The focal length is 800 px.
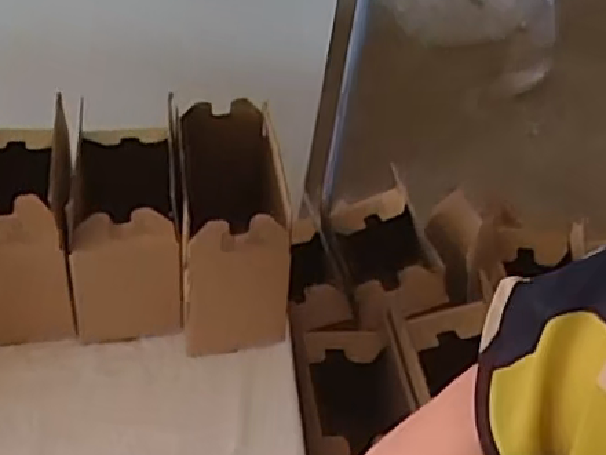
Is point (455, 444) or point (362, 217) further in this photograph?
point (362, 217)

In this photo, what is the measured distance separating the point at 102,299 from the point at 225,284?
0.13 metres

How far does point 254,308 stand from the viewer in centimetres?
80.5

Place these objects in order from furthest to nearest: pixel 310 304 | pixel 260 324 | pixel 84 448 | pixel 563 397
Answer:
pixel 310 304 → pixel 260 324 → pixel 84 448 → pixel 563 397

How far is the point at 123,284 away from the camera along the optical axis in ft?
2.62

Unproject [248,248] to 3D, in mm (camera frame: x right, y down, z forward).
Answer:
(-50, 20, 741)

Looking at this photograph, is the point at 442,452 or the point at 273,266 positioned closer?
the point at 442,452

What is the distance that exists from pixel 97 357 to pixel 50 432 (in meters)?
0.10

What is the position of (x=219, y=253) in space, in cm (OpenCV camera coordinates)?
(-7.7, 2.3, 73.6)

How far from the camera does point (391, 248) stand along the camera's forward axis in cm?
117.5

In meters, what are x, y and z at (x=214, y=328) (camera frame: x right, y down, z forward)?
(-0.089, 0.102, 0.806)

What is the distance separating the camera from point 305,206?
116.0 cm

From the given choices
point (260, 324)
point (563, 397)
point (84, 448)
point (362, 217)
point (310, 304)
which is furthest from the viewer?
point (362, 217)

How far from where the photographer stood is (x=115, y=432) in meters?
0.77

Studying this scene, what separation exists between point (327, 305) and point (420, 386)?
206 millimetres

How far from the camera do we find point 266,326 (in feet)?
2.72

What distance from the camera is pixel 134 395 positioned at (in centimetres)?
80.2

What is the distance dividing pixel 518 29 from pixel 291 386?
6.011 feet

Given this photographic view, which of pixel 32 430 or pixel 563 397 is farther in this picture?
pixel 32 430

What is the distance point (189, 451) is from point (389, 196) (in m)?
0.55

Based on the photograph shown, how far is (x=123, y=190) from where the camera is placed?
89.8 cm

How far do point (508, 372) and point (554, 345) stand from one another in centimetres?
3.5

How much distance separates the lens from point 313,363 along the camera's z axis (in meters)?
0.95
